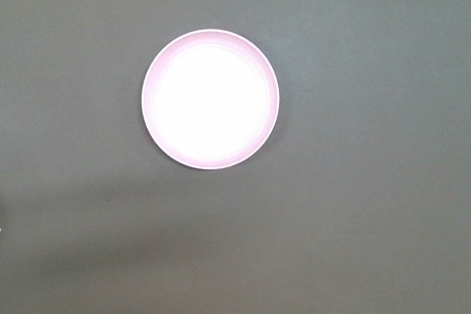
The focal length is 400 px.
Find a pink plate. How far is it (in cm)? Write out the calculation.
Location: (209, 101)
Opposite edges: (210, 30), (210, 168)
Size in the image = 168 − 30 = 138 px
Physical size ≈ 19.6 cm
Distance = focal length × physical size ÷ size in the image = 400 × 19.6 ÷ 138 = 56.8 cm
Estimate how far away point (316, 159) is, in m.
0.601
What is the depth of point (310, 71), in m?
0.579
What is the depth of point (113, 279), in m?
0.645
